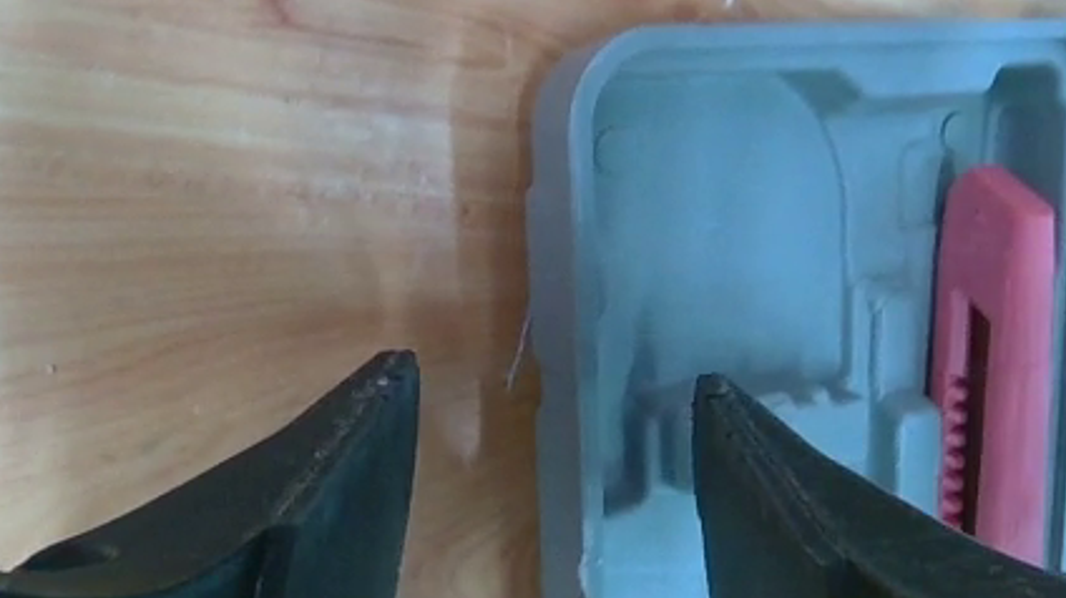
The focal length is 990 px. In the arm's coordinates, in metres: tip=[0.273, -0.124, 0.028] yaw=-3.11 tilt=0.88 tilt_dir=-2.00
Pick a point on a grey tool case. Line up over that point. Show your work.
Grey tool case: pixel (737, 192)
Going straight down, the gripper lands at: (497, 358)
Error right in the image ≈ 0.044 m
Error up in the image ≈ 0.028 m
Image right, in the arm's axes = (cos(yaw), sin(yaw)) = (cos(-3.11), sin(-3.11)) = (-1.000, -0.032)
Image up, in the arm's axes = (-sin(yaw), cos(yaw)) = (0.032, -1.000)
Move = error right × image right + error up × image up = 0.044 × (-1.000, -0.032) + 0.028 × (0.032, -1.000) = (-0.043, -0.029) m
Target = tip + move = (0.273, -0.124) + (-0.043, -0.029) = (0.230, -0.153) m
Distance to move = √((-0.043)² + (-0.029)²) = 0.052 m
Lined up before moving (within 0.02 m)? 0.052 ≥ 0.02, so no
